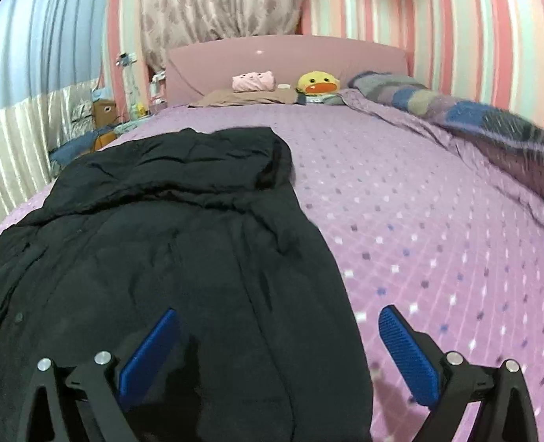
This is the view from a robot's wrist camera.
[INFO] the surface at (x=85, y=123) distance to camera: 57.9 inches
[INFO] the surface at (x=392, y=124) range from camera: 35.2 inches
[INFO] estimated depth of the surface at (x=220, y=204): 10.4 inches
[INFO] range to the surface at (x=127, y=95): 68.7 inches
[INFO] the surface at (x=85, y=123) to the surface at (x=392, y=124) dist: 85.4 inches
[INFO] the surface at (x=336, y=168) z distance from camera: 16.9 inches
